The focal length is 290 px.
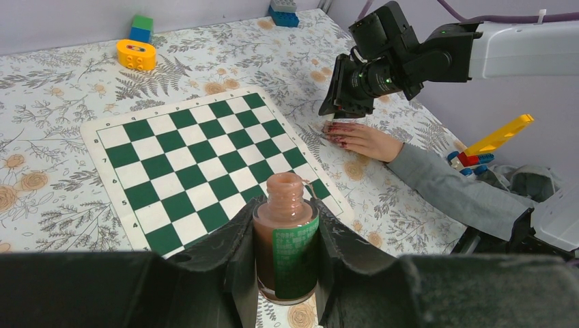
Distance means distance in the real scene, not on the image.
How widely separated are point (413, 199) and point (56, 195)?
1.950 feet

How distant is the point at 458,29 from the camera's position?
363mm

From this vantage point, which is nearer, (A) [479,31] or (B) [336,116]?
(A) [479,31]

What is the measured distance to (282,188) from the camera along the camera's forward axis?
102 millimetres

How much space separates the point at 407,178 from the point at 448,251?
0.156 meters

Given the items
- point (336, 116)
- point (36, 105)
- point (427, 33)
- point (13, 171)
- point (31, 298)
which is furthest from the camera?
point (427, 33)

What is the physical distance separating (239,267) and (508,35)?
39.7 centimetres

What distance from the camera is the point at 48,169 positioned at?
38.9cm

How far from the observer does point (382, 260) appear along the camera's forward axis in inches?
2.94

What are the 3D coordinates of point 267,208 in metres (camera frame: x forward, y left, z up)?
(0.109, 0.009, -0.015)

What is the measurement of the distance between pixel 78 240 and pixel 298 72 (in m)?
0.533

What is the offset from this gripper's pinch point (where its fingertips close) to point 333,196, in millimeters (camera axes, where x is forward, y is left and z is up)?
(379, -79, -34)

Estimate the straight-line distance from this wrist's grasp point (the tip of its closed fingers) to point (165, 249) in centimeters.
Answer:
30.0

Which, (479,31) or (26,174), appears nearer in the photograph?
(479,31)

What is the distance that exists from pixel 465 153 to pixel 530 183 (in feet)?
0.475

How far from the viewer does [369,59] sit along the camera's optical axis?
17.01 inches

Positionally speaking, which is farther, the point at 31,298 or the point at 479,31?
the point at 479,31

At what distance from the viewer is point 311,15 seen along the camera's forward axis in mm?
860

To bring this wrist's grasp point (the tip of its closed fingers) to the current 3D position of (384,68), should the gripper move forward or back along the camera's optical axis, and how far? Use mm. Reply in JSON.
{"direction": "forward", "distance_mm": 271}

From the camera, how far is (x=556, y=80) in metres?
0.611

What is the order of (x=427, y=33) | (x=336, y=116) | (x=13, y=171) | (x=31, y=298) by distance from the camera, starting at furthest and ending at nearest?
(x=427, y=33), (x=336, y=116), (x=13, y=171), (x=31, y=298)

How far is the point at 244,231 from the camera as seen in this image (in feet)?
0.327

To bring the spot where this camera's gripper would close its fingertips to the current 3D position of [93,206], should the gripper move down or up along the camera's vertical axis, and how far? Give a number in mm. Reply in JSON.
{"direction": "down", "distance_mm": 33}

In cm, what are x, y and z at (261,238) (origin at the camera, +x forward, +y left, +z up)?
(10.9, 1.1, -2.6)

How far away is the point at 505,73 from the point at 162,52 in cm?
57.3

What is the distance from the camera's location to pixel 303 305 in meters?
0.407

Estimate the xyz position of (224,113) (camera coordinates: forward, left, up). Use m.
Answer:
(0.546, 0.123, 0.100)
